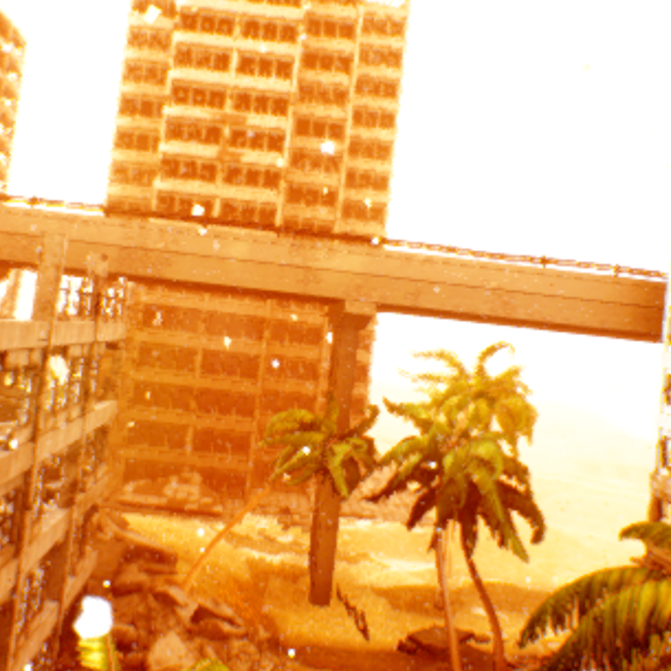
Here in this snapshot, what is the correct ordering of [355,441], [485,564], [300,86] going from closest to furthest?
1. [355,441]
2. [485,564]
3. [300,86]

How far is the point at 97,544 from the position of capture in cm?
3267

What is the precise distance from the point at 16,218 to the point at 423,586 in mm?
31832

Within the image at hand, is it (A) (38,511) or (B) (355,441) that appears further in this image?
(B) (355,441)

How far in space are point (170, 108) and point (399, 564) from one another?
37.6 metres

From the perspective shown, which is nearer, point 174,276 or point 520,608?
point 174,276

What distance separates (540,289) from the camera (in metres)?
38.9

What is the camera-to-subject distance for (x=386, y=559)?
159 ft

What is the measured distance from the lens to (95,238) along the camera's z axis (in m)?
36.5

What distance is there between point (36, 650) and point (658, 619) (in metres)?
17.2

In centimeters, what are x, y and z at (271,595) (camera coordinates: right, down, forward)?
(-391, 1489, 4169)

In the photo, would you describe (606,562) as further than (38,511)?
Yes

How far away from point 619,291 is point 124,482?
124 ft

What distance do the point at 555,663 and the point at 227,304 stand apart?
43.4m

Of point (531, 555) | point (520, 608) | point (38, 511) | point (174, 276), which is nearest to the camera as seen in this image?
point (38, 511)

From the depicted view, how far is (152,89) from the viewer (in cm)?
5867

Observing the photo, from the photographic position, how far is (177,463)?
54.4m

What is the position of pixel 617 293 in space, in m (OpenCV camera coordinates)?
(15.05, -2.41, 39.37)

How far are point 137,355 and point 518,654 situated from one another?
3287 centimetres

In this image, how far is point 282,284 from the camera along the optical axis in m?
37.8

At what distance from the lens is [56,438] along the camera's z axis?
66.4 feet

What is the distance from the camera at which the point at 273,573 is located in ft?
142

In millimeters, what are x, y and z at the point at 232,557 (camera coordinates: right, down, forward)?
(-6381, 13136, 42668)
